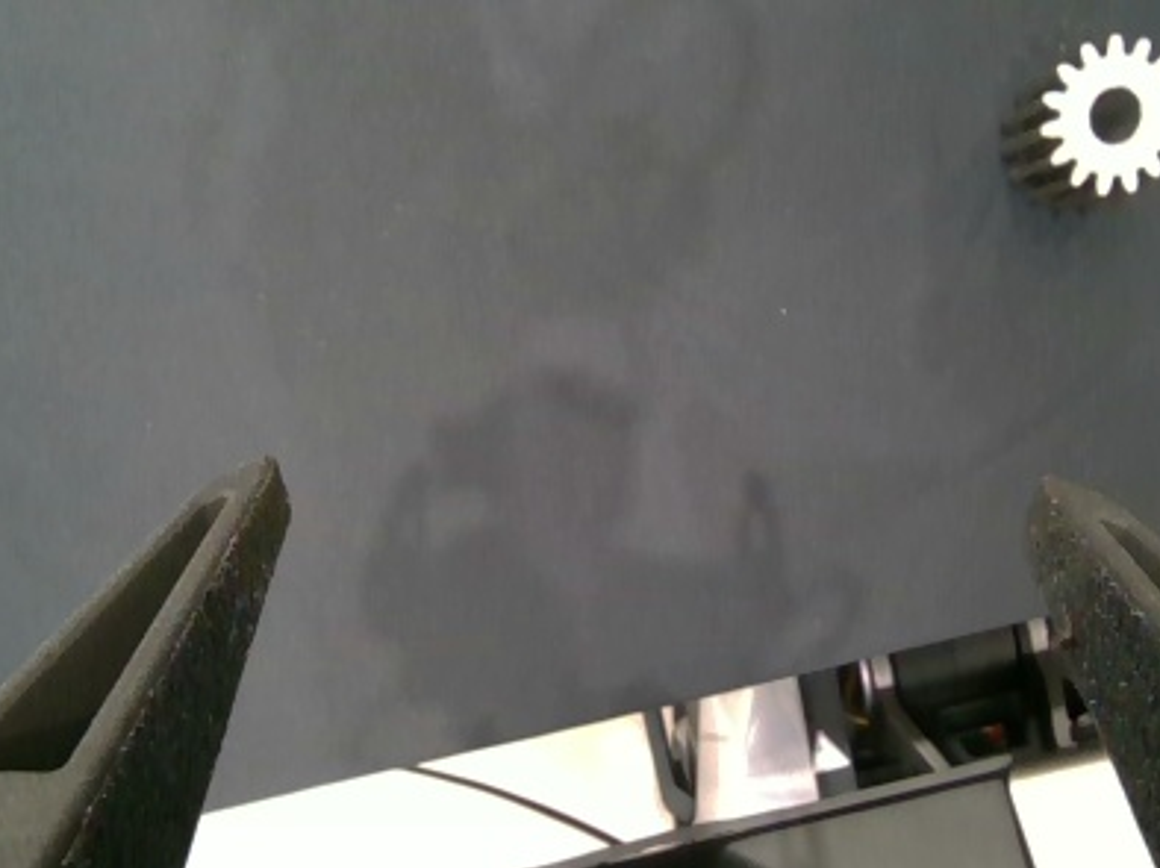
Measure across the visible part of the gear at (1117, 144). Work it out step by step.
Real size ≈ 3.9 cm
Opposite edges: (1059, 83), (1150, 179)
Size in pixels = √((1150 − 1059)² + (179 − 83)²) = 132 px
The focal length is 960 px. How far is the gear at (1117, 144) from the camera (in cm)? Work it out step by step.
Distance = focal length × real size ÷ size in pixels = 960 × 3.9 ÷ 132 = 28.4 cm
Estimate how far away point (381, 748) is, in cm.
31.4
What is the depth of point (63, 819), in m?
0.071
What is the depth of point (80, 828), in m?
0.071
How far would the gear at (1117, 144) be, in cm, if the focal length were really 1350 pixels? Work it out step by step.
Distance = focal length × real size ÷ size in pixels = 1350 × 3.9 ÷ 132 = 39.9 cm
